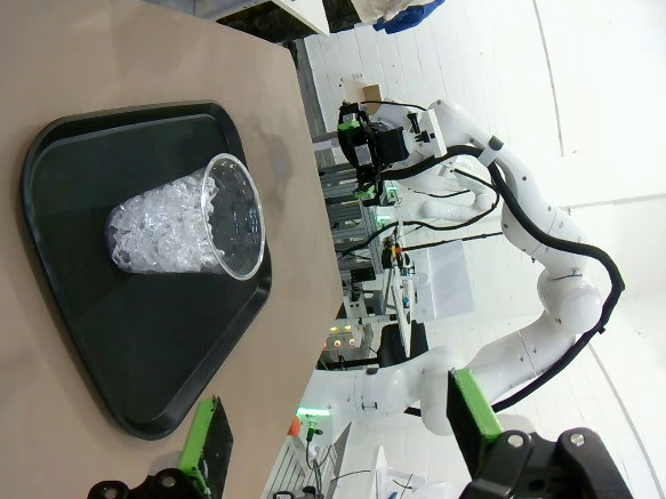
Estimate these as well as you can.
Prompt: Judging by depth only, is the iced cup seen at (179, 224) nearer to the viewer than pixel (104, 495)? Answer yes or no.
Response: no

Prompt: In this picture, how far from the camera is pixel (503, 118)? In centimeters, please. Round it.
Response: 371 centimeters

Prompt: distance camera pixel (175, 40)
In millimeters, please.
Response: 405 millimeters

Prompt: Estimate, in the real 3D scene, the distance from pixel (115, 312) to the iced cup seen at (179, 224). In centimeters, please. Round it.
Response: 10 centimeters

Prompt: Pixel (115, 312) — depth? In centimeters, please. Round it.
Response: 29 centimeters

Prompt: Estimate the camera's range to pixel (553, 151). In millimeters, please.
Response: 3627 millimeters

